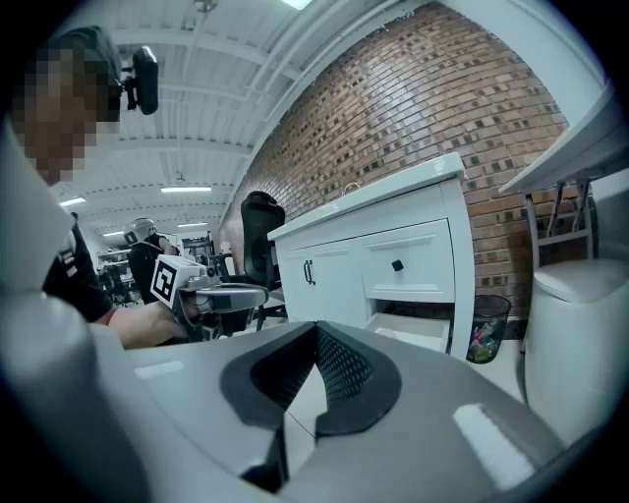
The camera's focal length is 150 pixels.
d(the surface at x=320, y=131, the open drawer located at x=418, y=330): 151 centimeters
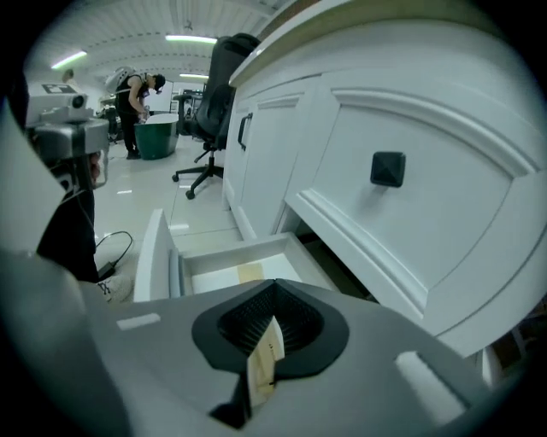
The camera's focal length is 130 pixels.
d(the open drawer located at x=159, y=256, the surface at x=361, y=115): 27 centimeters
